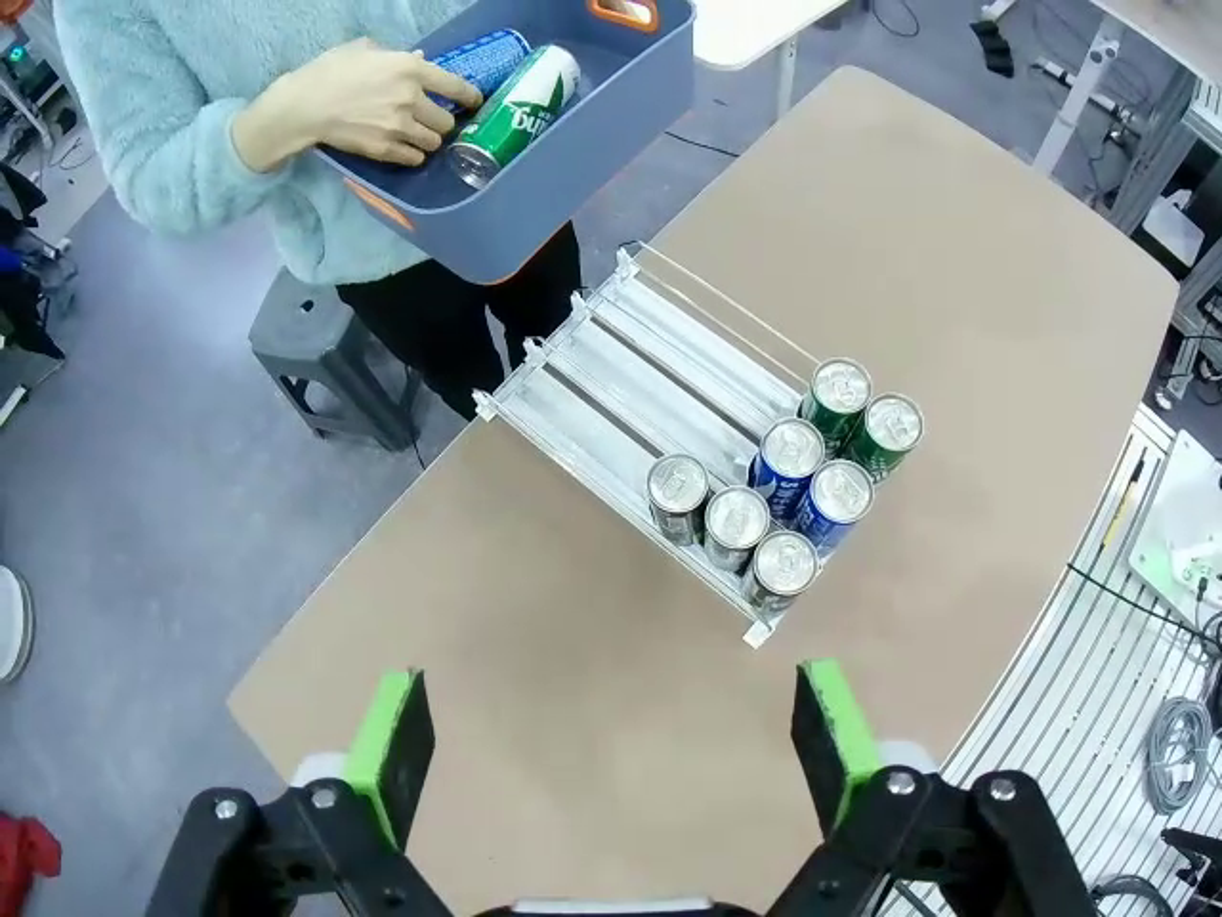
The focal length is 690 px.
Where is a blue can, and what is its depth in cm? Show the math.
Pixel: (787, 459)
Endpoints: (758, 453), (811, 480)
Span in the image = sqrt((811 - 758)**2 + (480 - 453)**2) = 59 px
Actual span ~ 4.7 cm
Depth = focal length * actual span / span in the image = 690 * 4.7 / 59 = 55.0 cm
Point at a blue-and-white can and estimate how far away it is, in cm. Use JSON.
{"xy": [837, 501], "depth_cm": 51.8}
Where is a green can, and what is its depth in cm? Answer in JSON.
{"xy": [541, 86], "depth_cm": 48.0}
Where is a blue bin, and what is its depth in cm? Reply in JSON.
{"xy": [638, 71], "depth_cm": 45.8}
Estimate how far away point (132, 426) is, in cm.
181.6
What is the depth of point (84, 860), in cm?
134.0
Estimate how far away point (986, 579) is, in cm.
62.0
